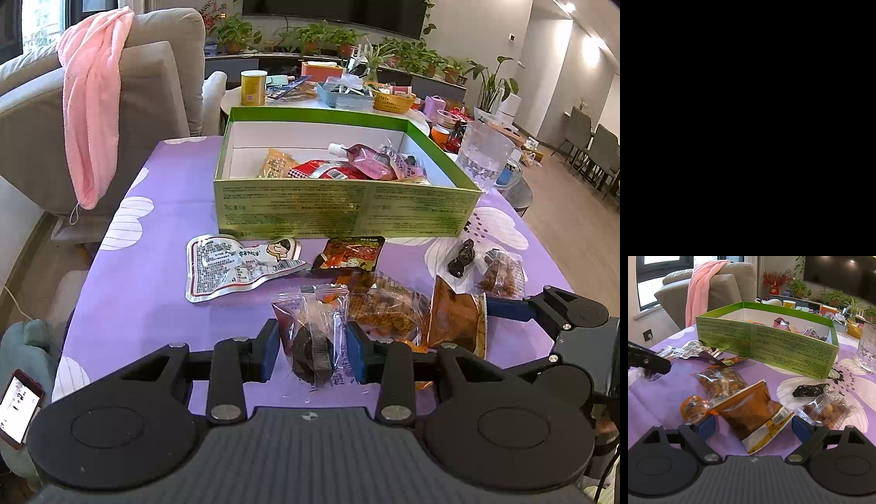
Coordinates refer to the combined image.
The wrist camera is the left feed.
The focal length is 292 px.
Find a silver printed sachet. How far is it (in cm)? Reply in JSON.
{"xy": [236, 267], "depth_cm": 23.8}
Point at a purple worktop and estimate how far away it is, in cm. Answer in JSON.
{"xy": [155, 303], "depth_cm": 21.6}
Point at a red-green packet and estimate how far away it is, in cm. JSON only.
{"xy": [351, 254], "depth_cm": 25.8}
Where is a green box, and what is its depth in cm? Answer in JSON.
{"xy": [349, 211], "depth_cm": 27.1}
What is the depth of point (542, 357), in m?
0.209
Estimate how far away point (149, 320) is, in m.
0.204
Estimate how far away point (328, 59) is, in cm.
194.9
